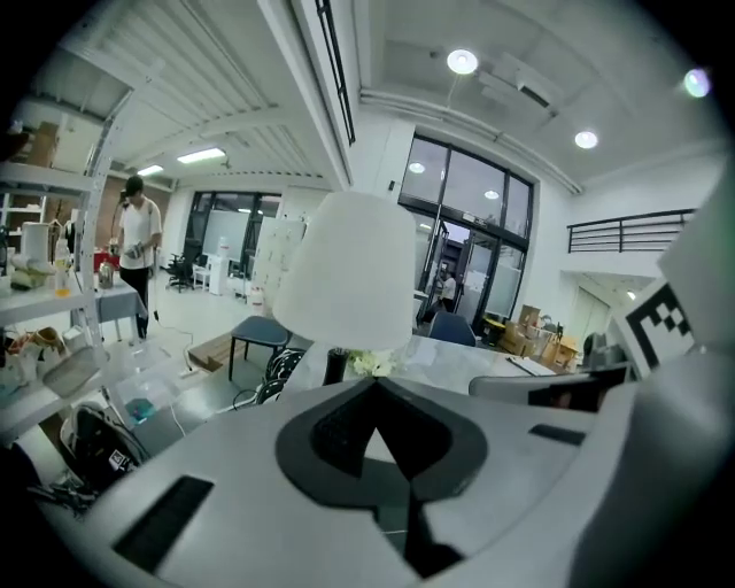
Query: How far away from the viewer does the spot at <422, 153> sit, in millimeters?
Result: It's roughly 3322 millimeters from the lens.
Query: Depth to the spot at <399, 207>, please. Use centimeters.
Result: About 19.4 centimeters.
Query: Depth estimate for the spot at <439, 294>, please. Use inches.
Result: Its depth is about 143.5 inches.
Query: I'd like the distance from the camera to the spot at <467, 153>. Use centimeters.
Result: Estimated at 325.3 centimeters.
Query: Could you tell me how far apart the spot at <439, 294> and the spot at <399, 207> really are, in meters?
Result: I get 3.754 meters.
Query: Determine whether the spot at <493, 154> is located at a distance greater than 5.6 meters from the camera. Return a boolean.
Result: False
